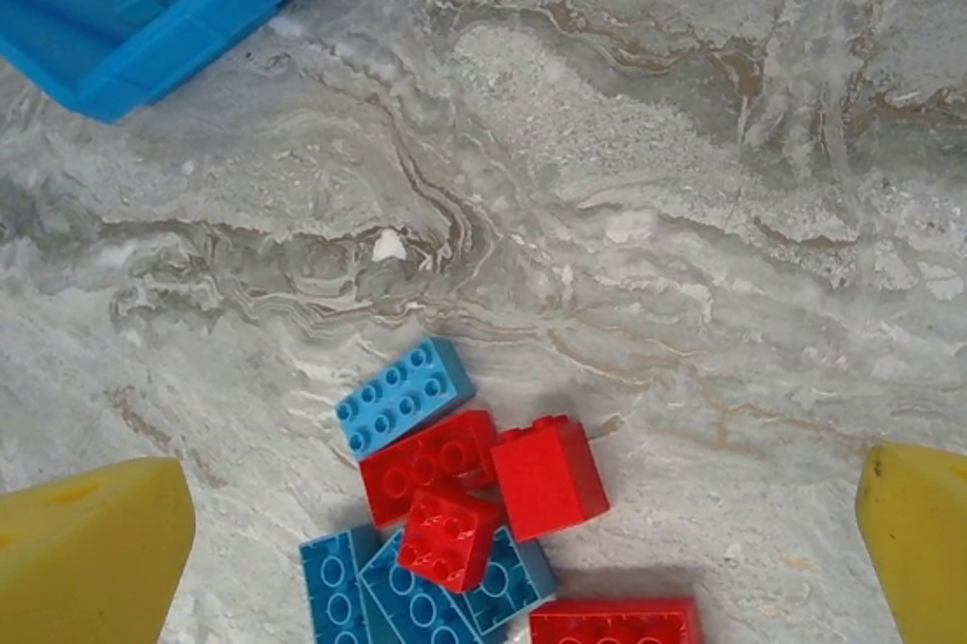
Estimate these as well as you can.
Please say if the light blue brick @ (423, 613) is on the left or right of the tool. Left.
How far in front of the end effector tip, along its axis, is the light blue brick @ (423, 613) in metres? 0.124 meters.
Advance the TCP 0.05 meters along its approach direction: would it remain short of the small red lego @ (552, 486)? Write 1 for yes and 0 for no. 1
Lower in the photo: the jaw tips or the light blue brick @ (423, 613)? The light blue brick @ (423, 613).
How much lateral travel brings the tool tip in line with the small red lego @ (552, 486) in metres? Right: 0.013 meters.
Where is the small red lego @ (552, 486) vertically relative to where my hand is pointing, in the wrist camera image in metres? Down: 0.136 meters.
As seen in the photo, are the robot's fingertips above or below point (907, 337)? Below.
